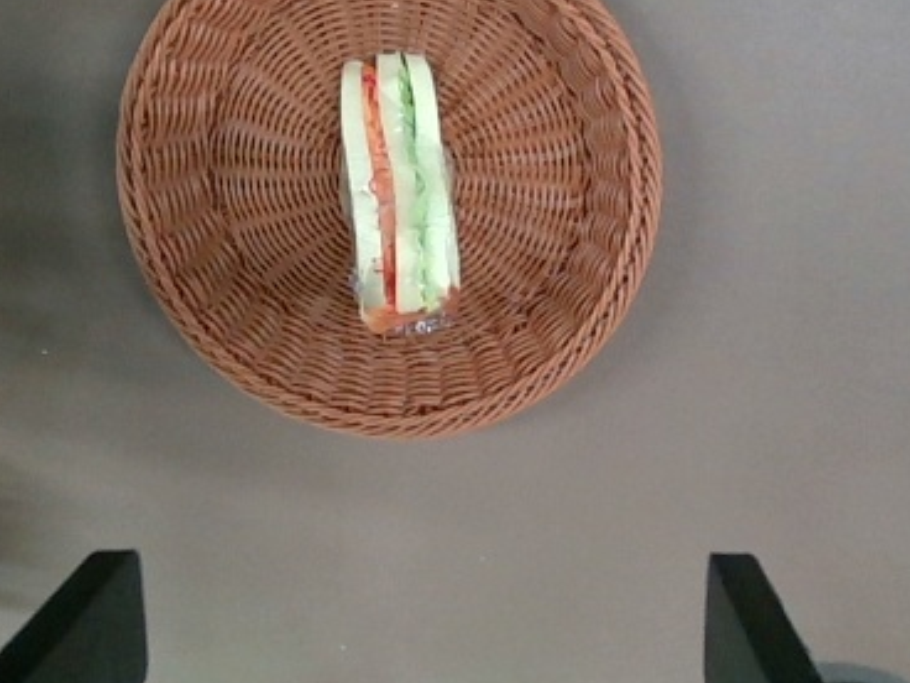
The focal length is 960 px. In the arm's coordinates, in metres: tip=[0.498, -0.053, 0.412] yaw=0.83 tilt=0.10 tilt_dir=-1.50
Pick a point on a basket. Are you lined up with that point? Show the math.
Basket: pixel (231, 154)
Spot straight below the gripper: (526, 187)
Offset right in the picture: about -0.170 m
Offset up in the picture: about 0.018 m
Picture right, in the arm's axes = (cos(yaw), sin(yaw)) = (cos(0.83), sin(0.83)) = (0.675, 0.738)
Picture up, in the arm's axes = (-sin(yaw), cos(yaw)) = (-0.738, 0.675)
Move = offset right * picture right + offset up * picture up = -0.170 * (0.675, 0.738) + 0.018 * (-0.738, 0.675) = (-0.128, -0.113) m
New position = tip + move = (0.498, -0.053) + (-0.128, -0.113) = (0.370, -0.166) m
Length of the move = sqrt((-0.128)^2 + (-0.113)^2) = 0.171 m
Lined up (within 0.02 m)? 0.171 >= 0.02, so no
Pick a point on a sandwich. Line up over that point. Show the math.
Sandwich: pixel (394, 159)
Spot straight below the gripper: (526, 187)
Offset right in the picture: about -0.063 m
Offset up in the picture: about 0.025 m
Picture right, in the arm's axes = (cos(yaw), sin(yaw)) = (cos(0.83), sin(0.83)) = (0.675, 0.738)
Picture up, in the arm's axes = (-sin(yaw), cos(yaw)) = (-0.738, 0.675)
Move = offset right * picture right + offset up * picture up = -0.063 * (0.675, 0.738) + 0.025 * (-0.738, 0.675) = (-0.061, -0.030) m
New position = tip + move = (0.498, -0.053) + (-0.061, -0.030) = (0.437, -0.083) m
Length of the move = sqrt((-0.061)^2 + (-0.030)^2) = 0.068 m
Lined up to begin with (within 0.02 m)? 0.068 >= 0.02, so no
